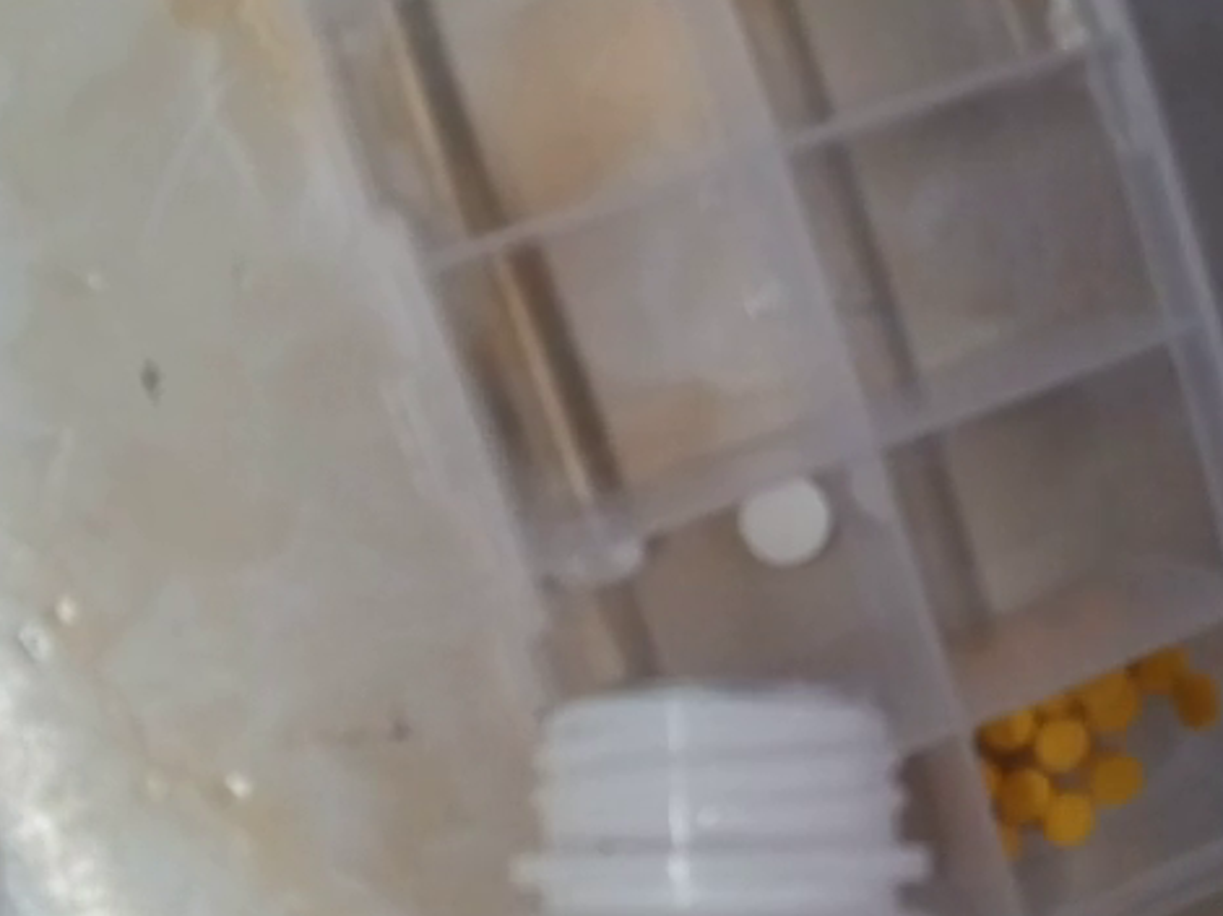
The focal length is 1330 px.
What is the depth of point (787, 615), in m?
0.126
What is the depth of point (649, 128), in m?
0.120
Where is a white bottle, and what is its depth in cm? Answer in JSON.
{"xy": [719, 878], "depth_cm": 8.3}
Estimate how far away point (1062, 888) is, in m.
0.135
